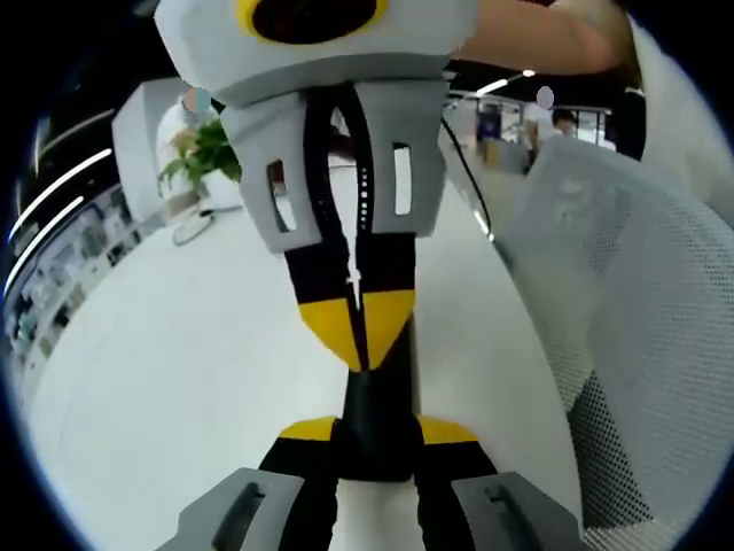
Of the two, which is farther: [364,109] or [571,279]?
[571,279]

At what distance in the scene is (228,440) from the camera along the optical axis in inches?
4.52

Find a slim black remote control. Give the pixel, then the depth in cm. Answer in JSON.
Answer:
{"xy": [376, 417], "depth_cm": 11.4}

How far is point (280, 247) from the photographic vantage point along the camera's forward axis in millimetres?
82

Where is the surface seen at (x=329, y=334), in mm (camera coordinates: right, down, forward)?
(-21, 16, 100)

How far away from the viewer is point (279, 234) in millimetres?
80

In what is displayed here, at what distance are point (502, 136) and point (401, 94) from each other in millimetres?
4701

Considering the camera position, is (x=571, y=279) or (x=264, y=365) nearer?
(x=264, y=365)

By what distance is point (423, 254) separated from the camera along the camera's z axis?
10.31 inches

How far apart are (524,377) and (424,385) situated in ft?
0.225

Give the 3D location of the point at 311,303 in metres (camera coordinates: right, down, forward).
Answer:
(-0.027, 0.002, 0.093)

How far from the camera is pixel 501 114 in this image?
287.9 cm

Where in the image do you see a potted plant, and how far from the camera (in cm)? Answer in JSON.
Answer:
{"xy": [208, 156], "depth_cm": 40.3}

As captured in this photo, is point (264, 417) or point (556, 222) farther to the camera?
point (556, 222)

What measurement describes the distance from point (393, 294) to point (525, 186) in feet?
0.814

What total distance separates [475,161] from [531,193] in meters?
4.248

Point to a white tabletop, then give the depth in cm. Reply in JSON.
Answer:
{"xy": [195, 379], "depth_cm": 15.1}

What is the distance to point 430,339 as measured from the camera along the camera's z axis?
0.170 metres

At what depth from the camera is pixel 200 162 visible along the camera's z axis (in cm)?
40.0

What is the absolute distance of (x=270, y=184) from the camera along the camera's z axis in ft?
0.240
